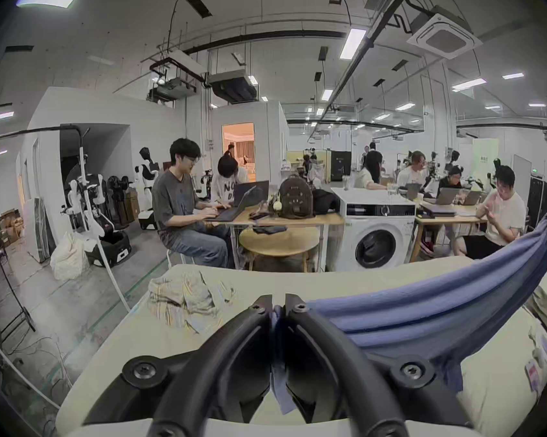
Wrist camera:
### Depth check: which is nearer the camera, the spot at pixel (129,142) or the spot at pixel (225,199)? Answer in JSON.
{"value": "spot at pixel (225,199)"}

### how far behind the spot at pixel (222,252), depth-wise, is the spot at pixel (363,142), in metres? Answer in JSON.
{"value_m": 4.91}

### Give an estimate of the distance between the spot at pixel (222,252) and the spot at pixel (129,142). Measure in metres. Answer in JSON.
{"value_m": 4.07}

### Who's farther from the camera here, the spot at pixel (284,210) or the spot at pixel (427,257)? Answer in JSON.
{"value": "spot at pixel (427,257)"}

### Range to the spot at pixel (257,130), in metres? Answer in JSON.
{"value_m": 5.41}

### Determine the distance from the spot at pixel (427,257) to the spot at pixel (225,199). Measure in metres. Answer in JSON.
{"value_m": 2.54}

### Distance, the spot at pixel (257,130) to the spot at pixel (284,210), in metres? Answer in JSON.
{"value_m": 5.07}

